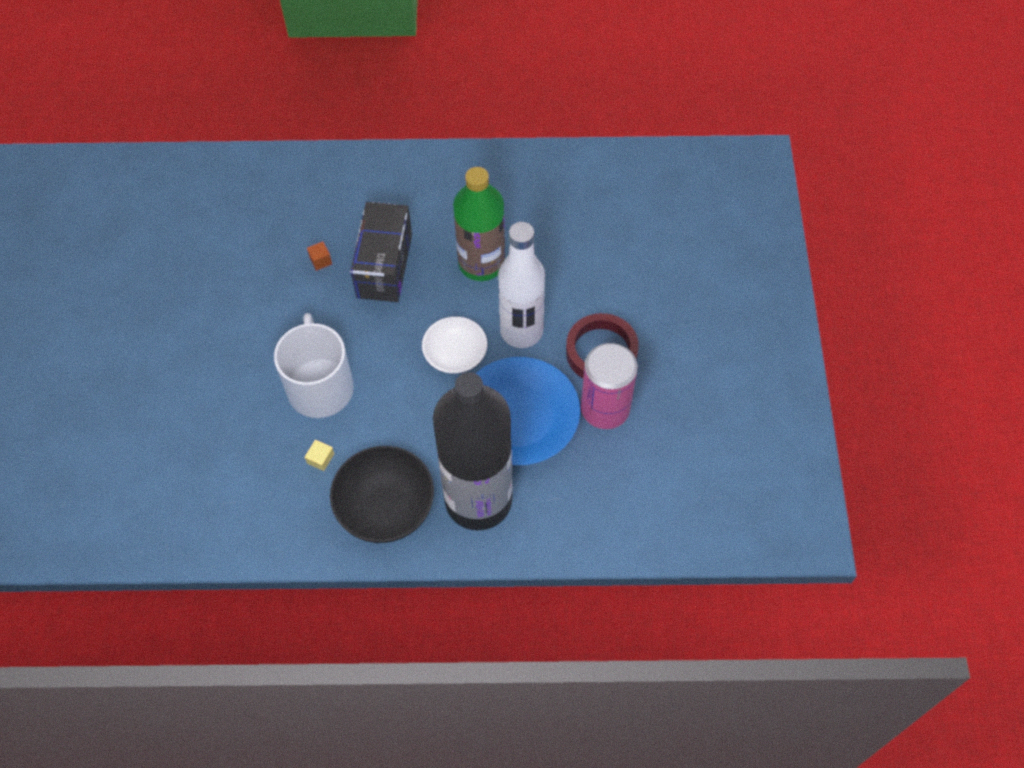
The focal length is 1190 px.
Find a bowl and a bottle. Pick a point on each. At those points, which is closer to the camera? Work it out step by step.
Bowl: pixel (382, 494), depth ~ 154.3 cm
Bottle: pixel (474, 453), depth ~ 131.9 cm
Compare the depths: 131.9 < 154.3
Closer: bottle
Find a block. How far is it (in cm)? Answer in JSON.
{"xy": [319, 256], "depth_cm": 169.6}
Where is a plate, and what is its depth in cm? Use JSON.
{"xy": [534, 406], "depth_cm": 160.2}
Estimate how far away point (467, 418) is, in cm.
129.2
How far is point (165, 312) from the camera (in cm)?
168.3
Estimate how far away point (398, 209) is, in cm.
167.8
